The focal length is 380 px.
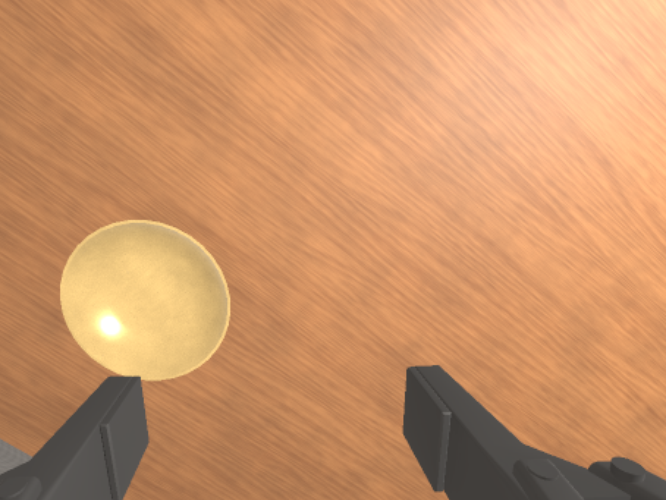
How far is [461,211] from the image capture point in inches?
17.27

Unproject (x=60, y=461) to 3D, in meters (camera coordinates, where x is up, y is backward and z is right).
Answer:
(-0.043, -0.064, -0.055)

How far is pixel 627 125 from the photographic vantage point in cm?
45.2

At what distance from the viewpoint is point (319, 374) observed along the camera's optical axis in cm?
44.6

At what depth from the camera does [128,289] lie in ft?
1.262

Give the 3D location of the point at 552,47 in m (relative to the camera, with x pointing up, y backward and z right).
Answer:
(0.188, -0.424, 0.200)

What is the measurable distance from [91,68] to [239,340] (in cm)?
31.8

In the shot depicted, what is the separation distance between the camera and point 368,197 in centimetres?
41.8

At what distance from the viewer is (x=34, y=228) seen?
0.360 meters

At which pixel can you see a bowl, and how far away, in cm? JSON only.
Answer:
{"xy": [145, 299], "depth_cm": 39.0}

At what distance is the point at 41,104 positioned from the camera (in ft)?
1.128

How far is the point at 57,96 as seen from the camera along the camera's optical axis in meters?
0.345
